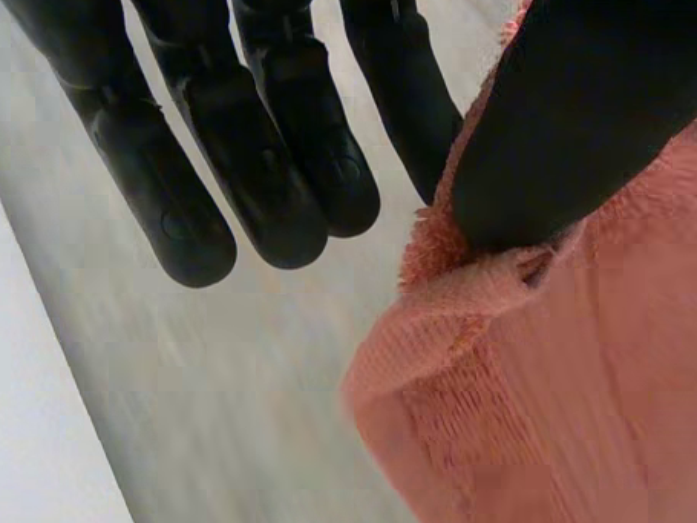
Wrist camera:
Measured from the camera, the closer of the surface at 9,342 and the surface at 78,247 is the surface at 9,342.
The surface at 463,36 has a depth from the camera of 64cm.
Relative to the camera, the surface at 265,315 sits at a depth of 59cm.
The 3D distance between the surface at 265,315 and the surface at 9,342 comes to 24cm.
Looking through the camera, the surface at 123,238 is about 64cm away.
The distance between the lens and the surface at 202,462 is 56cm.
